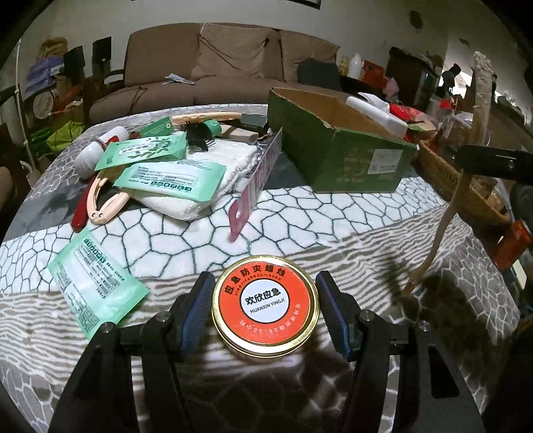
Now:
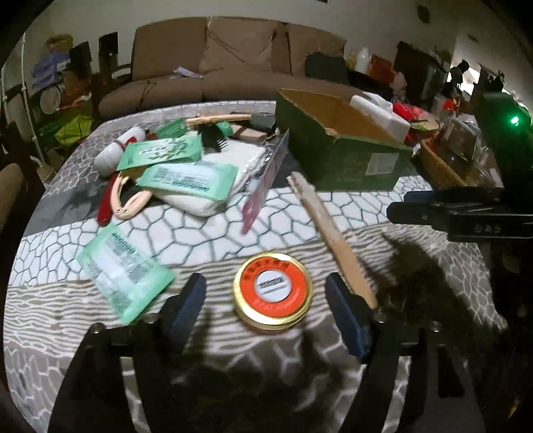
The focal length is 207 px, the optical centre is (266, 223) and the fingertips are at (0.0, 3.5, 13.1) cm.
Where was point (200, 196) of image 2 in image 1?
[181, 197]
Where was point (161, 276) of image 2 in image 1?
[132, 291]
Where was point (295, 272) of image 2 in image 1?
[294, 281]
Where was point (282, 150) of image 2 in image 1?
[275, 150]
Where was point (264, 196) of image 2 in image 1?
[256, 197]
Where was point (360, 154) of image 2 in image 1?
[362, 150]
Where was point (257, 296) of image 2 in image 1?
[243, 315]
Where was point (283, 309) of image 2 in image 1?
[279, 332]
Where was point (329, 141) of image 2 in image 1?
[328, 135]
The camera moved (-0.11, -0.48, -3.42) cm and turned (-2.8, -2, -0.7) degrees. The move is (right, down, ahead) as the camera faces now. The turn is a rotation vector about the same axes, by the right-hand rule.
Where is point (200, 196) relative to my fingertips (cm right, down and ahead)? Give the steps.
Same point in image 1: (181, 197)
Lens distortion: too large to triangulate
Depth by eye ≈ 22.2 cm
Right of the camera ≈ -7.3 cm
Down from the camera ≈ -3.0 cm
Offset = (right, down, depth) - fingertips = (-7.3, -3.0, 22.2) - (0.0, 3.5, 13.1) = (-7.3, -6.5, 9.1) cm
Would the fingertips close on that exact spot? no
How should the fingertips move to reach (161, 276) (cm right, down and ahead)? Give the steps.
Same point in image 1: (132, 291)
Lens distortion: too large to triangulate
Depth by eye ≈ 16.6 cm
Right of the camera ≈ -9.6 cm
Down from the camera ≈ 4.8 cm
Offset = (right, down, depth) - fingertips = (-9.6, 4.8, 16.6) - (0.0, 3.5, 13.1) = (-9.6, 1.3, 3.5) cm
Would the fingertips close on that exact spot? no
